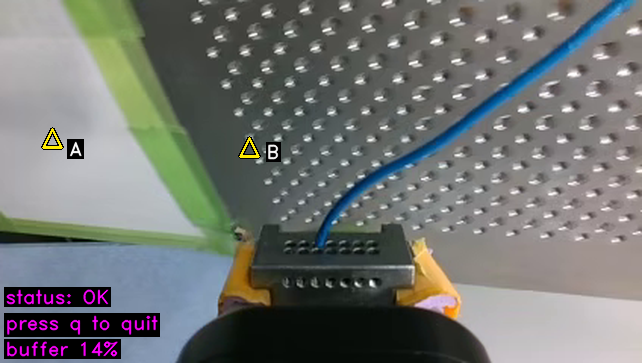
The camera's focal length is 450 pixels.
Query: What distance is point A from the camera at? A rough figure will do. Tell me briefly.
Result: 359 mm from the camera.
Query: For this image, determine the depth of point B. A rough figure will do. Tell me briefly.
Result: Maybe 308 mm.
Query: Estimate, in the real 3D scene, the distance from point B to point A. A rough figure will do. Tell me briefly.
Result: Somewhere around 171 mm.
